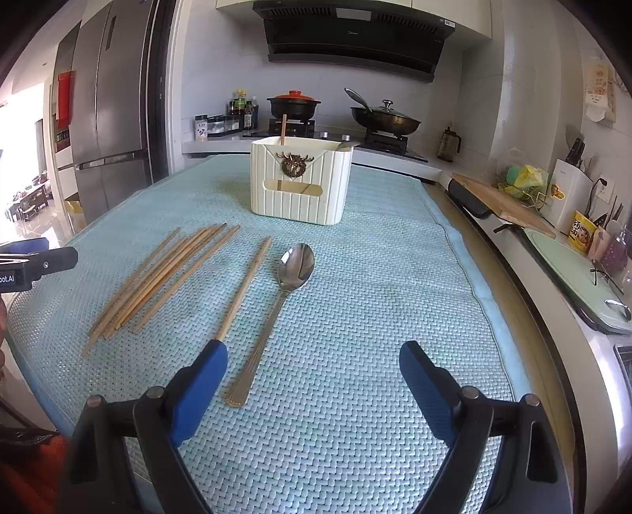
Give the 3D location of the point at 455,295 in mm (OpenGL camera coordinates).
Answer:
(194, -29, -287)

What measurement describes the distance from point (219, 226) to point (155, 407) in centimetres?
35.5

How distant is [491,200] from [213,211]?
610 mm

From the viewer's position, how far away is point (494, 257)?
389 millimetres

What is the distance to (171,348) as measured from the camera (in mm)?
187

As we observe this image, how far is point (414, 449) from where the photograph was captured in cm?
13.6

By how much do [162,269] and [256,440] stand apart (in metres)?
0.235

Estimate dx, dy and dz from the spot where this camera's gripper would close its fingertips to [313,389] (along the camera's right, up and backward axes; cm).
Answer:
(0.0, -5.5, -4.9)

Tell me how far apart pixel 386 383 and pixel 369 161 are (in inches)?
30.04

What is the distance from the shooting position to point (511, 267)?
338 millimetres

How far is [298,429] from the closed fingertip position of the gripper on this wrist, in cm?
7.9

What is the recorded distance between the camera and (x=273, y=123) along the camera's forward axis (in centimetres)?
94.3

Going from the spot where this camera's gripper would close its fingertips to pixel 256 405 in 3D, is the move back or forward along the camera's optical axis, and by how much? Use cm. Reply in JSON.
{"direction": "forward", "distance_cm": 3.2}

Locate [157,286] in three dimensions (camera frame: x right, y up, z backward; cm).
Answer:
(-18.3, -1.5, -24.5)

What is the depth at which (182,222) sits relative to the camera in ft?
1.241

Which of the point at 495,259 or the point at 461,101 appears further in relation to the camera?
the point at 461,101

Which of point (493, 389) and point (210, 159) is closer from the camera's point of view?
point (493, 389)

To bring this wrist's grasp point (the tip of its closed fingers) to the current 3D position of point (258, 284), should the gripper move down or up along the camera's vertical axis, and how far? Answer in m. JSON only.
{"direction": "up", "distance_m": 0.025}

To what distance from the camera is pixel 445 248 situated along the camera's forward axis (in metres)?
0.389

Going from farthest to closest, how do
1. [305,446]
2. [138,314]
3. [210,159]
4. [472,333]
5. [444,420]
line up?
[210,159] > [472,333] > [138,314] > [305,446] > [444,420]

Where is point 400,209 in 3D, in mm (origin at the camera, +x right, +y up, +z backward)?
(196, 143, -503)

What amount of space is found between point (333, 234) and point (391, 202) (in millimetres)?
244

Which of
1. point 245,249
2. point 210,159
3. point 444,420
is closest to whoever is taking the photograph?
point 444,420

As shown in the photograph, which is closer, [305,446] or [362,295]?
[305,446]

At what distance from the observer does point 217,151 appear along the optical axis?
2.689ft

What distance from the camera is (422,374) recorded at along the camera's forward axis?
0.269 feet

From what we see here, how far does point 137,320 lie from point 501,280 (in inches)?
20.78
